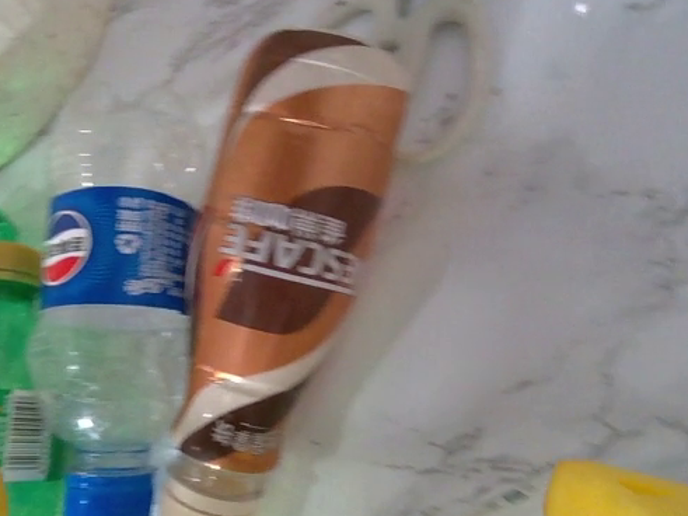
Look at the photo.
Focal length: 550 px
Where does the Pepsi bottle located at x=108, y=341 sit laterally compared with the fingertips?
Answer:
5.4 cm to the left
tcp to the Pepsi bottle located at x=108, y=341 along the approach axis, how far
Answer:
~8.3 cm
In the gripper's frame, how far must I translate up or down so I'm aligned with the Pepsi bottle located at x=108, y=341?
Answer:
2.2 cm down
